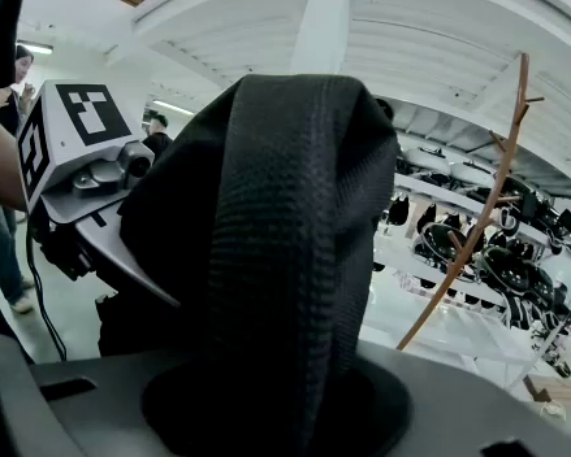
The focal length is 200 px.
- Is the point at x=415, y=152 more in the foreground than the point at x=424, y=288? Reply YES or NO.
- YES.
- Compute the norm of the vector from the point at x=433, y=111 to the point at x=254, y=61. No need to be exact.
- 236 cm.
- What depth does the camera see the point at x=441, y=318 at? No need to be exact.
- 117 cm.
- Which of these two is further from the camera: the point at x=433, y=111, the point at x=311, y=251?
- The point at x=433, y=111.
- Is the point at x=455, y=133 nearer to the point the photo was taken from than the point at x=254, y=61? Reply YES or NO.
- YES.
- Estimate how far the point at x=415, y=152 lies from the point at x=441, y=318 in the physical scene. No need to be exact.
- 121 cm.
